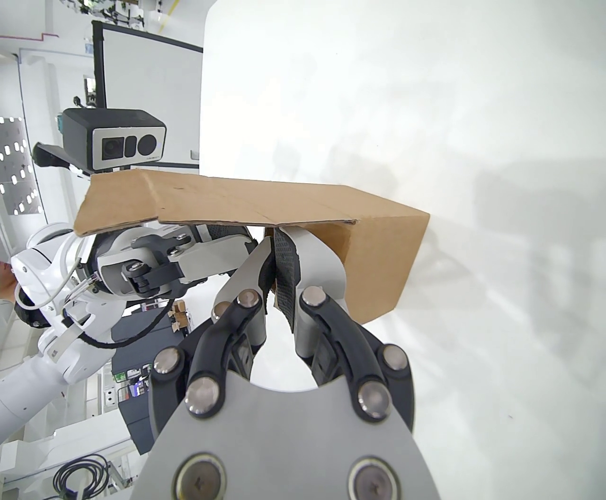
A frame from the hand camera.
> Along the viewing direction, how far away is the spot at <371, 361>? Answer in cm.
6.2 centimetres
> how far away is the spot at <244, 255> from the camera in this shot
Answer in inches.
6.2 inches
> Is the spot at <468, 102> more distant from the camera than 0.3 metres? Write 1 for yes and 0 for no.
0
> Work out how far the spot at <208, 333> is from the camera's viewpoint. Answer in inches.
3.0 inches
